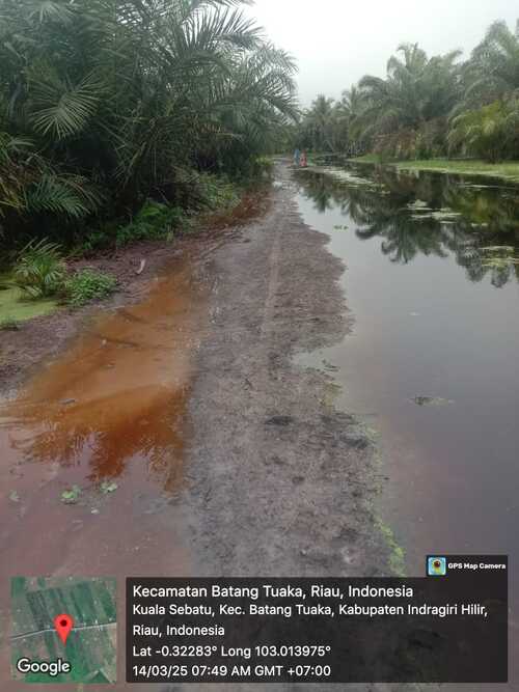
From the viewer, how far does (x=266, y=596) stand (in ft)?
7.01

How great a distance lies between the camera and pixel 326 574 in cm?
222

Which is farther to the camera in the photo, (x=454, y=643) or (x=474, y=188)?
(x=474, y=188)

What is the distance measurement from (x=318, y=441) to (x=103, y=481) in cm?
134

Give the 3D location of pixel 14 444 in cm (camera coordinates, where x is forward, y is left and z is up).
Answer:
(338, 165, -66)

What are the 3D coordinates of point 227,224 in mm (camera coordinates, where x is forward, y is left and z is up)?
(12359, 779, 2989)

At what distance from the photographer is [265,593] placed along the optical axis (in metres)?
2.14

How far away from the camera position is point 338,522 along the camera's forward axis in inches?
99.0

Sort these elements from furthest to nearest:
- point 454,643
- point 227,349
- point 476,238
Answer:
1. point 476,238
2. point 227,349
3. point 454,643

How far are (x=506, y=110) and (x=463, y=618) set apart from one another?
25.4 meters

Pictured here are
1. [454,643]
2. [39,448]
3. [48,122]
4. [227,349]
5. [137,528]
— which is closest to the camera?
[454,643]

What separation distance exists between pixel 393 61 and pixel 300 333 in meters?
37.4

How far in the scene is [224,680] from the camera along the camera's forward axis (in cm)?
185

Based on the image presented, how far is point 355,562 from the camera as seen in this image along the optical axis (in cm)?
228

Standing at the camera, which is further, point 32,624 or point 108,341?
point 108,341

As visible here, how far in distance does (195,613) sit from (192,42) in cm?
853

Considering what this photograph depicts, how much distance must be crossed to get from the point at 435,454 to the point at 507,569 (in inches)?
35.4

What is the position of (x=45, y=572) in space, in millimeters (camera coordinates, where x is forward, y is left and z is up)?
(2301, 982, -1037)

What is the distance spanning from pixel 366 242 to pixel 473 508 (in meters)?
8.17

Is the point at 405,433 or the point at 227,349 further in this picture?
the point at 227,349

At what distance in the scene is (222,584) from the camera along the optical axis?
2.19 m

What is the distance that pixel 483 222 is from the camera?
434 inches

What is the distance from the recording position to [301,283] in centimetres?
694
